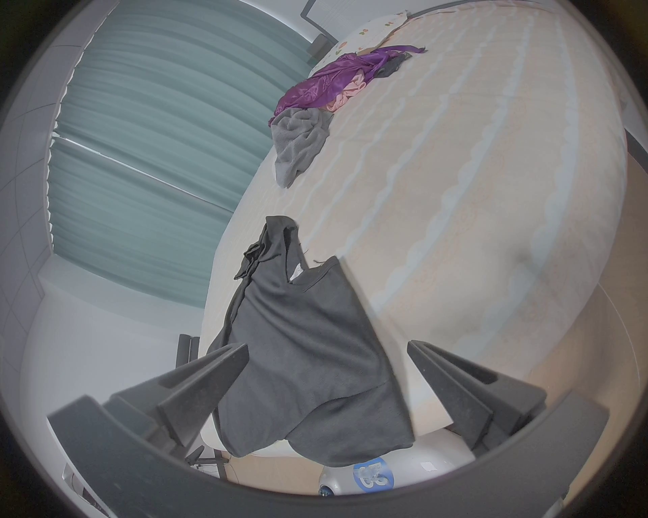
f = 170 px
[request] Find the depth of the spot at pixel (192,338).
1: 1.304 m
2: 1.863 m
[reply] 2
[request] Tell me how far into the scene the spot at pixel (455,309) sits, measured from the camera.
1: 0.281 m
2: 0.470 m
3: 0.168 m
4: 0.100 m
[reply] 4
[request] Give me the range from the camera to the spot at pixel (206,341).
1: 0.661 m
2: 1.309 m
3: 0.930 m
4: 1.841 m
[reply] 1
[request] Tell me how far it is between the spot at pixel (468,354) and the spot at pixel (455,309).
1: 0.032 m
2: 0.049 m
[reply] 1
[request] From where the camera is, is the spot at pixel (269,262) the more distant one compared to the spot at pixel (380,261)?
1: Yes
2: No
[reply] 1
